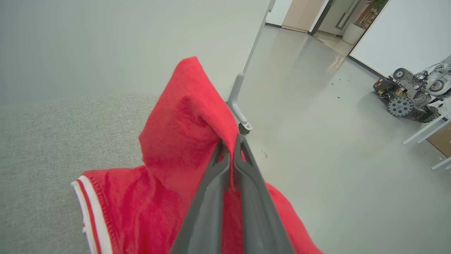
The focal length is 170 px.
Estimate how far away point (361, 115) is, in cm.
149.5
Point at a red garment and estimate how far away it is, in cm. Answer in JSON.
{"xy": [135, 199], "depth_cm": 17.2}
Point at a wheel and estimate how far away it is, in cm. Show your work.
Position in the image: (400, 107)
Edges: (399, 96), (401, 116)
Apparent span = √((401 − 399)² + (116 − 96)²) = 20 px
Real span ≈ 20.3 cm
Distance from the camera = focal length × real span / apparent span = 170 × 20.3 / 20 = 172.6 cm
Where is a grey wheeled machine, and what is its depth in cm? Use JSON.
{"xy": [407, 90], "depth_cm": 175.4}
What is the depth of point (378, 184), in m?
0.945
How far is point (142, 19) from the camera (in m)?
0.463
